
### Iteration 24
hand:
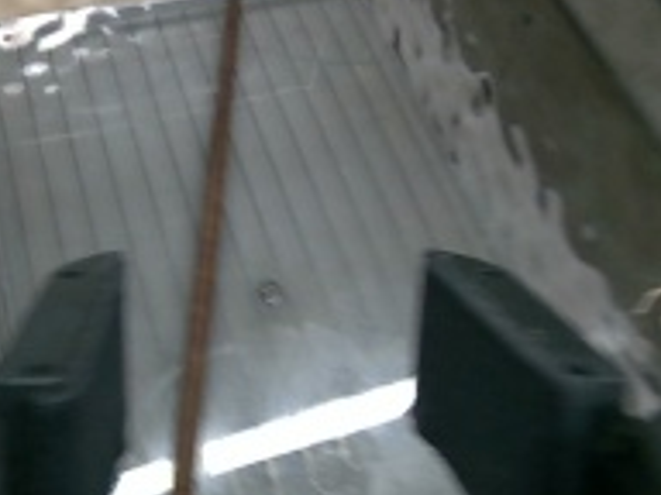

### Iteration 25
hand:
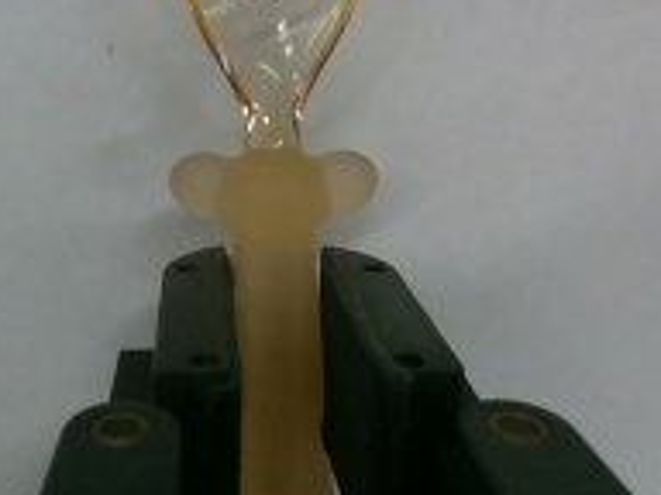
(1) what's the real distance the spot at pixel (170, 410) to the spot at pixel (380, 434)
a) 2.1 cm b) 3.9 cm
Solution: a
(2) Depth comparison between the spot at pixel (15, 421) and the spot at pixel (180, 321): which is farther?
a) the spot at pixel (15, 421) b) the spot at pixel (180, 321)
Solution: a
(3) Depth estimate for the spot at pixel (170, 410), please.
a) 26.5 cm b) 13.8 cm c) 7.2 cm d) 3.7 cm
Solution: c
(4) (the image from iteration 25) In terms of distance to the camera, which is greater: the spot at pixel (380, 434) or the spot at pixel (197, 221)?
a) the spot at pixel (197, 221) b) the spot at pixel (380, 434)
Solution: a
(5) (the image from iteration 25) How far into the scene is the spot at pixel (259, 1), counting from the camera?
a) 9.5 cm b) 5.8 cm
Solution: a
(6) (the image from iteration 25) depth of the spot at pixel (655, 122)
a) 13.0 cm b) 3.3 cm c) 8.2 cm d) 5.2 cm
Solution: a
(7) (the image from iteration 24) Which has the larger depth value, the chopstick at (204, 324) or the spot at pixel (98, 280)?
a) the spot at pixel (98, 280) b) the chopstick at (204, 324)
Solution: b
